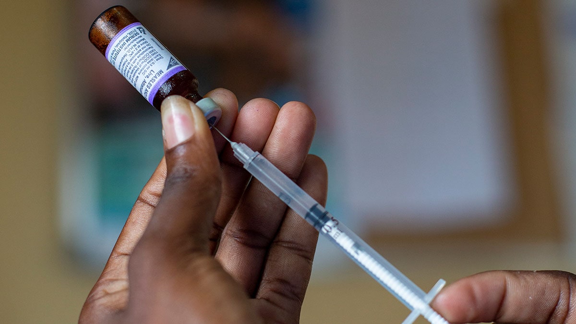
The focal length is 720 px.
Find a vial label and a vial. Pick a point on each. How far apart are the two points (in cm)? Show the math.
Vial label: at (142, 59), depth ≈ 22.4 cm
Vial: at (146, 61), depth ≈ 22.4 cm
Difference in the image plane ≈ 0.1 cm
Depth difference = 22.4 − 22.4 = 0.0 cm
Straight-line distance = √(difference in the image plane² + depth difference²) = √(0.1² + 0.0²) = 0.1 cm
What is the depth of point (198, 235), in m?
0.20
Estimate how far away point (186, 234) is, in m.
0.19
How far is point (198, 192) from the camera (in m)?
0.20
